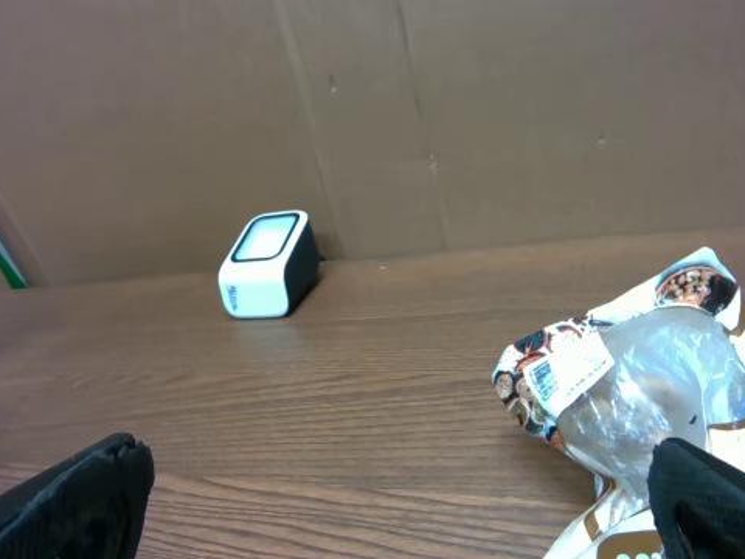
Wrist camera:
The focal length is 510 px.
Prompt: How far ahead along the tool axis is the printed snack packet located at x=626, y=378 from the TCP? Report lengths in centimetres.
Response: 13.5 centimetres

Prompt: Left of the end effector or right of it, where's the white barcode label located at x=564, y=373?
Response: right

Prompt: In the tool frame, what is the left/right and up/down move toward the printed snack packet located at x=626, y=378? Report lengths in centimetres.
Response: 10.6 centimetres right; 7.8 centimetres down

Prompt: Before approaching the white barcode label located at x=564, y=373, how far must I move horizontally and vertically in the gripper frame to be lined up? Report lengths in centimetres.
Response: 8.3 centimetres right; 9.1 centimetres down

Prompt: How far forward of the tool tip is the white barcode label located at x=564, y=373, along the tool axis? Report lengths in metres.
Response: 0.158 metres

